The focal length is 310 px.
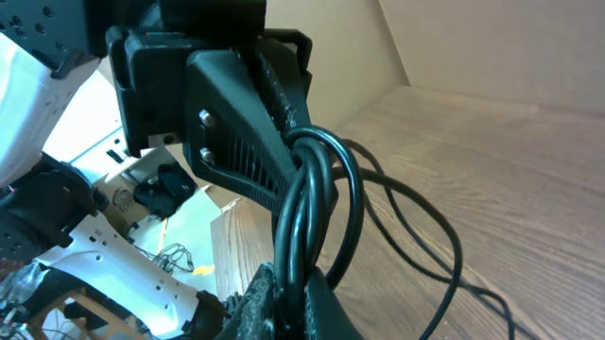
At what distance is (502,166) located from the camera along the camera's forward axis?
0.568m

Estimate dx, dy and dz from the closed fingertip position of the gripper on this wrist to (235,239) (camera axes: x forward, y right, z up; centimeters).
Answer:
(75.5, -17.7, -16.2)

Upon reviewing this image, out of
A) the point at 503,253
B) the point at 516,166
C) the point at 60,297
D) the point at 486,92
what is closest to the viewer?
the point at 503,253

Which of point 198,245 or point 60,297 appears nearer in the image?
point 60,297

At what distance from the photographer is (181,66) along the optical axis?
0.134 m

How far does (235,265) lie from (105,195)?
3.319 meters

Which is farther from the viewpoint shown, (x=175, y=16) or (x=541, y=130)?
(x=541, y=130)

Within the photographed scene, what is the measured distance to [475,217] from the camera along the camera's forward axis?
0.512 meters

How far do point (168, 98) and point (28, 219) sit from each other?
0.953ft

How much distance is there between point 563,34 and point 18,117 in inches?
29.87

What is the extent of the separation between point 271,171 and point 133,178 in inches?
150.61

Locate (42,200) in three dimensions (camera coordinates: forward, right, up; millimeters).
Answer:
(332, -281, -35)

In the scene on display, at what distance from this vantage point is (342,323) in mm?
60

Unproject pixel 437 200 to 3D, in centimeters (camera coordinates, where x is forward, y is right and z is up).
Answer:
(58.5, 26.3, -6.2)

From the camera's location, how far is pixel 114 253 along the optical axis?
0.378 m

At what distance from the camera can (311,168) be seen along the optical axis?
10.1 cm

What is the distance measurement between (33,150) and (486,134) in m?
0.750

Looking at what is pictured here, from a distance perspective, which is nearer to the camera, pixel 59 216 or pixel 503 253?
pixel 59 216

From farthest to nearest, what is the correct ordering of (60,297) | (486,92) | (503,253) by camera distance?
(60,297) > (486,92) > (503,253)

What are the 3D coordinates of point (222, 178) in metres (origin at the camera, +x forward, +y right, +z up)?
(0.149, -0.037, -0.005)

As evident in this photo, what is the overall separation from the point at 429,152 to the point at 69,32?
684mm

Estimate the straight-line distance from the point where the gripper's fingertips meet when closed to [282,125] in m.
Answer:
0.065

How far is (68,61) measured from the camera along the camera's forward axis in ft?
0.683

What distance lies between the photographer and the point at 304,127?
0.120 meters

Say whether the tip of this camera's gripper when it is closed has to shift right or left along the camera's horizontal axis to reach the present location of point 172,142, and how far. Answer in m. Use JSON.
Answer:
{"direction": "left", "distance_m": 0.068}

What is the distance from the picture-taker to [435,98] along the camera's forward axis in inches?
34.73

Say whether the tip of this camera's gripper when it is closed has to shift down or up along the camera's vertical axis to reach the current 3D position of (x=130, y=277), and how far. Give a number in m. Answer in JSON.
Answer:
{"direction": "down", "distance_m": 0.103}
